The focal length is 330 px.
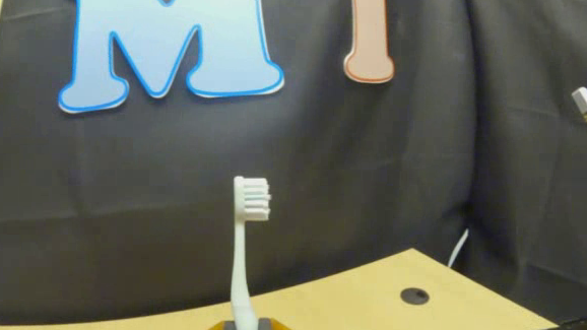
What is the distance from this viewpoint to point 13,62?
0.36 m

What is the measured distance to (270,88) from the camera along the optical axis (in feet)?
1.92

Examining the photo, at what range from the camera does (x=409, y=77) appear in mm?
743

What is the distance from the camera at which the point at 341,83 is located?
66.2 cm

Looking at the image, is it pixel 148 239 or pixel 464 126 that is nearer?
pixel 148 239

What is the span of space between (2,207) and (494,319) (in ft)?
2.85

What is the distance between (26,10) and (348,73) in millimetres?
643

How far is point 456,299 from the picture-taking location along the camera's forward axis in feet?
1.66

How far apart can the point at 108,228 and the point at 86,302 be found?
185mm

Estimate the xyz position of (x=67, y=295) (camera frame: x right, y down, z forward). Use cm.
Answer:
(-41.7, 27.5, 45.5)

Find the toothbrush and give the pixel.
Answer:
(239, 281)

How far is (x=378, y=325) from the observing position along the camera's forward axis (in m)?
0.45

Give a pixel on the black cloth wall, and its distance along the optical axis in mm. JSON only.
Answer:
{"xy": [53, 169], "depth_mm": 424}

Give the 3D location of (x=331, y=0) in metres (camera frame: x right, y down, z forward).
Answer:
(0.093, -0.401, 0.618)

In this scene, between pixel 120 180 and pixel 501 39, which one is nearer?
pixel 120 180

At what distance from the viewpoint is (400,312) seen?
1.582 ft

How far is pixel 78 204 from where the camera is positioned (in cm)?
45.2

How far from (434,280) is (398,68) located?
53.8 cm
